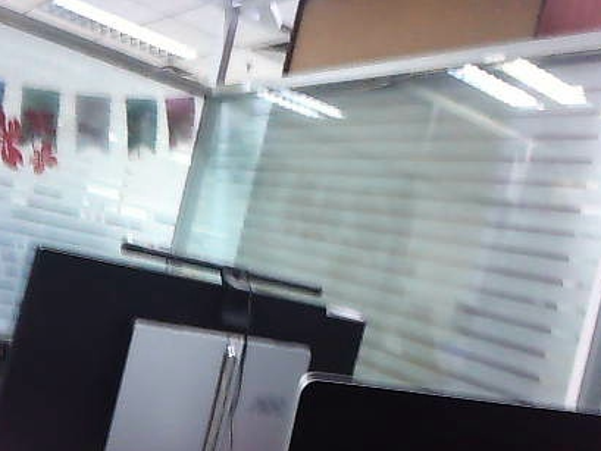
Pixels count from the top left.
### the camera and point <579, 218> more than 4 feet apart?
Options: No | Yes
Yes

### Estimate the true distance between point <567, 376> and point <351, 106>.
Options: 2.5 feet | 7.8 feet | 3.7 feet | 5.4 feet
3.7 feet

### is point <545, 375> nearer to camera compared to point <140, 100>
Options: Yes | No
Yes

